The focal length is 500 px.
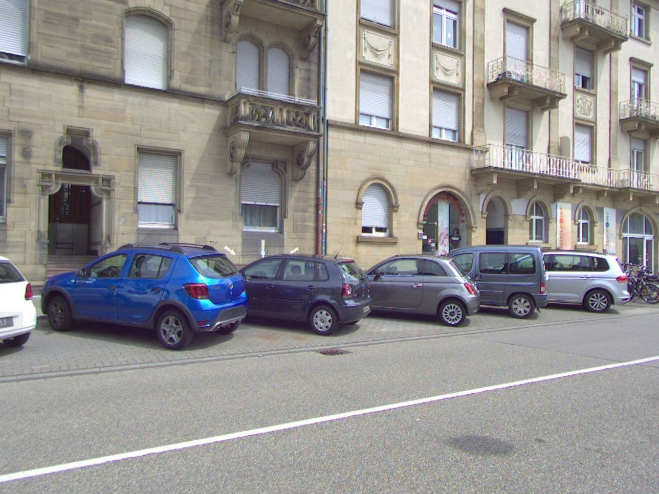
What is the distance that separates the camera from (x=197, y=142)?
1436 cm

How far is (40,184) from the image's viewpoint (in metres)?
12.2

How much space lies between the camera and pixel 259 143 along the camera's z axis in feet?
50.8

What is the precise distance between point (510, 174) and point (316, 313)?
15067 millimetres

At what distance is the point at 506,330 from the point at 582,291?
541 cm

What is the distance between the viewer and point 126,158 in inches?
521

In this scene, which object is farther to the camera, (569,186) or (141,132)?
(569,186)

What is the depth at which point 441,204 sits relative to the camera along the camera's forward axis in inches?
808

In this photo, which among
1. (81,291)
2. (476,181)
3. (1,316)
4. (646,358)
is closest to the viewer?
(1,316)

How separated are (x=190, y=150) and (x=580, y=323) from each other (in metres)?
10.9

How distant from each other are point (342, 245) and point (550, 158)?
12376 millimetres

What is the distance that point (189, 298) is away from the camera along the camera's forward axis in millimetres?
7847

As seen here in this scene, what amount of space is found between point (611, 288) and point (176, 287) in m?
12.3

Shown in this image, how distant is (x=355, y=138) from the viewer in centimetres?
1757

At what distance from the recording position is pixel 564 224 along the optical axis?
960 inches

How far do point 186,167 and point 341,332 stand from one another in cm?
716

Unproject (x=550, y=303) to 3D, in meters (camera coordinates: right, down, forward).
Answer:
(6.42, 1.59, 15.11)

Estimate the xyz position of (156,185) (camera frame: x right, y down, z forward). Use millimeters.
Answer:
(-4897, -1660, 13931)

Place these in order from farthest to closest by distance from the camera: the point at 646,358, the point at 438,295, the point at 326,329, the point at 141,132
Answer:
the point at 141,132, the point at 438,295, the point at 326,329, the point at 646,358

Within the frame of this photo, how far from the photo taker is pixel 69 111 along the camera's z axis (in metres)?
12.4

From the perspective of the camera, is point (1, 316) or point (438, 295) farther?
point (438, 295)

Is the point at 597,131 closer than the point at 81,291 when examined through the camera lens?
No

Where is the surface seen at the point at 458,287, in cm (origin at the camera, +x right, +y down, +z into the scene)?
(286, 86, 1141)
